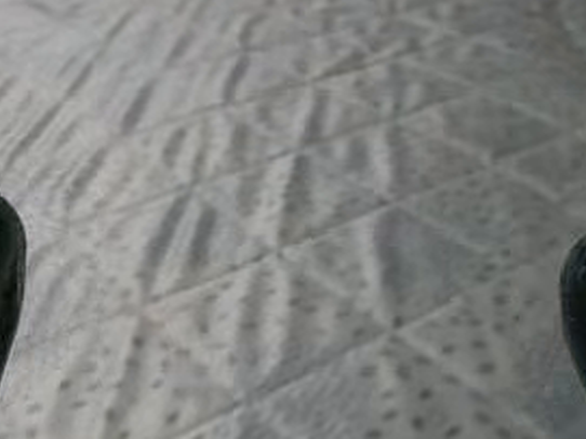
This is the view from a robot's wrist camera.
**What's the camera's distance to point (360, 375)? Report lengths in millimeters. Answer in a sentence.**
Point (360, 375) is at a depth of 458 mm.

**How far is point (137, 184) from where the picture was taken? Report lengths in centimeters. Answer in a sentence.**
The estimated depth of point (137, 184) from the camera is 62.2 cm.

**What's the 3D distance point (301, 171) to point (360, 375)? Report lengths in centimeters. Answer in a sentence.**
The real-world distance between point (301, 171) and point (360, 375) is approximately 21.6 cm.

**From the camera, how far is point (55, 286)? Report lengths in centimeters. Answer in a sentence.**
Point (55, 286) is at a depth of 52.0 cm.

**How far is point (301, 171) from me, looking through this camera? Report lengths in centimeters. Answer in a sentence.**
Point (301, 171) sits 63.8 cm from the camera.

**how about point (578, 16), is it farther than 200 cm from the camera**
no

